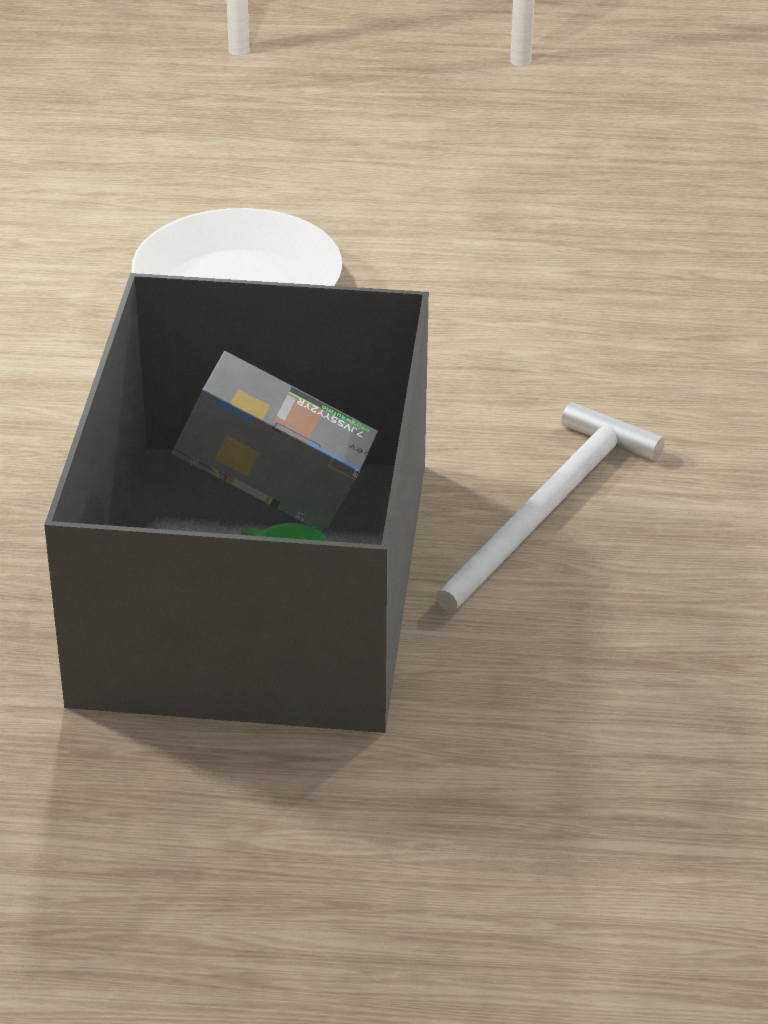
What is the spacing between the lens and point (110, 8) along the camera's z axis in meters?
3.274

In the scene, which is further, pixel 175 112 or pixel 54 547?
pixel 175 112

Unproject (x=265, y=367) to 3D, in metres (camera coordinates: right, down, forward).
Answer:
(-0.121, -0.148, 2.410)

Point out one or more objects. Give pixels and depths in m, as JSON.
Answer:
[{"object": "box", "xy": [274, 442], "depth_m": 2.210}]

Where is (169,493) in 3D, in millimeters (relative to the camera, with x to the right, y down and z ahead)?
(-221, -19, 2434)

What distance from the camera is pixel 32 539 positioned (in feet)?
7.807

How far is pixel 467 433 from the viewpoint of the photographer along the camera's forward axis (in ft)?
8.272

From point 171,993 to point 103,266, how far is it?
109.2 centimetres

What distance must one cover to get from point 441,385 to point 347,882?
0.732 meters

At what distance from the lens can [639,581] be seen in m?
2.335

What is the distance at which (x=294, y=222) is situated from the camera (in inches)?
109.07

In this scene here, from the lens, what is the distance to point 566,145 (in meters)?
2.992

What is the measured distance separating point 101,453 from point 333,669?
0.326 meters

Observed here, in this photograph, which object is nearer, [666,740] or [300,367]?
[666,740]

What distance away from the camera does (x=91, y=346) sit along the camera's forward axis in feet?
8.669

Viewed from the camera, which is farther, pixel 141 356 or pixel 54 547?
pixel 141 356

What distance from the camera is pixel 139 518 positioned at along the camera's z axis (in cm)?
240.2

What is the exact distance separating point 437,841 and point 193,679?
0.273 metres
